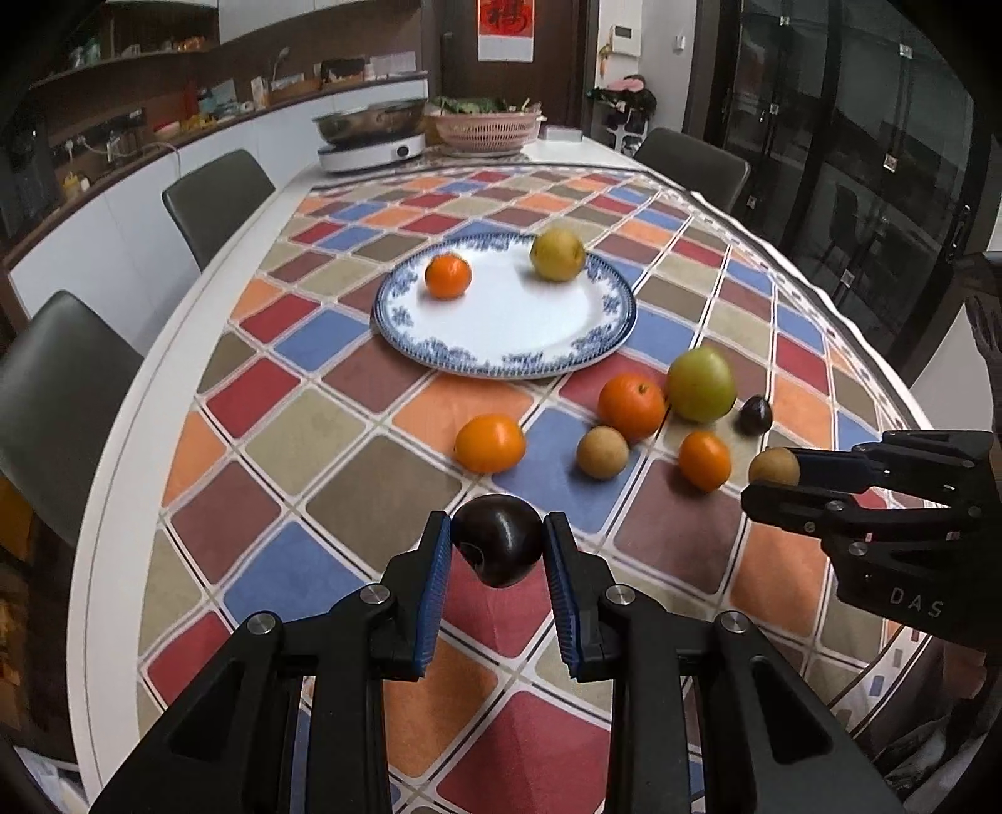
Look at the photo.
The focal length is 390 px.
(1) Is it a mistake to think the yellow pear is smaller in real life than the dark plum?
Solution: yes
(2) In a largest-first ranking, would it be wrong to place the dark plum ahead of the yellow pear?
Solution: yes
